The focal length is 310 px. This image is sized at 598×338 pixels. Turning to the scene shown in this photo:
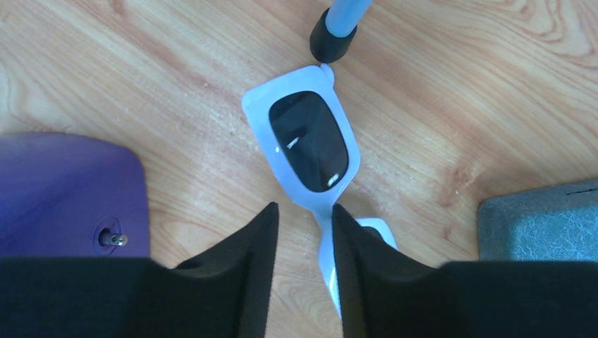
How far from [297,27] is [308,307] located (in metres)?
0.169

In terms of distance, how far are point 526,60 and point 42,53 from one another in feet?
0.848

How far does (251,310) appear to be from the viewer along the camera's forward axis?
0.082m

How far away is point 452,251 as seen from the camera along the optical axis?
0.191 metres

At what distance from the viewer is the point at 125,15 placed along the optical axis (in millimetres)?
154

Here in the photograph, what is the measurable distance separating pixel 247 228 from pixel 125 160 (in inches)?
3.73

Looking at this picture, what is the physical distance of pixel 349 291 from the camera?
0.290 feet

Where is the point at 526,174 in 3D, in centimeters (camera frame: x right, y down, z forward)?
(13.3, 0.2, 18.1)

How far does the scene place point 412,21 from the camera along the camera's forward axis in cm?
15.9

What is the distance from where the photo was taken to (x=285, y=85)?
5.74 inches

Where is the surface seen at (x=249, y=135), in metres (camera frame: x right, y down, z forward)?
(-0.030, -0.020, 0.170)

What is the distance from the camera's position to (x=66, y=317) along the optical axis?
0.099 feet

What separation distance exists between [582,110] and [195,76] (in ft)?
0.714

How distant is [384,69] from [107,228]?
0.162m

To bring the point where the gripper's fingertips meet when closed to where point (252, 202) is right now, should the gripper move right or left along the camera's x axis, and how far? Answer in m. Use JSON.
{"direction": "left", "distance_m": 0.030}

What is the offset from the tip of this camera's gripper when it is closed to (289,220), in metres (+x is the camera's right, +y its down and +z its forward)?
(-0.008, 0.011, 0.034)

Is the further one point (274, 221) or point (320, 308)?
point (320, 308)

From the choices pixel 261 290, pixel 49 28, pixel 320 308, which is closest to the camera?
pixel 261 290

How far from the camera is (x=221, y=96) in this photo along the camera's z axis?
16.5cm

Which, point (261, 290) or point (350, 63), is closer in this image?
point (261, 290)

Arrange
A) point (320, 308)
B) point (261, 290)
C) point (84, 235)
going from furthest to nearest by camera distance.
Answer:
point (320, 308)
point (84, 235)
point (261, 290)

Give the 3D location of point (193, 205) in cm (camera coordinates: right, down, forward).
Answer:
(-6.5, 2.0, 18.0)

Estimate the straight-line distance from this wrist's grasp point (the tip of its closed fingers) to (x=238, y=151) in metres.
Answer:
0.053

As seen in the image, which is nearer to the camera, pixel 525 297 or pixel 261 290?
pixel 525 297

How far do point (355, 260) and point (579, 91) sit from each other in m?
0.180

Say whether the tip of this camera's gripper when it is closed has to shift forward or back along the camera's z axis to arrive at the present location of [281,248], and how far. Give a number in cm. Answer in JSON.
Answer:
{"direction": "forward", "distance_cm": 3.8}

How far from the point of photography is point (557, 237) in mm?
153
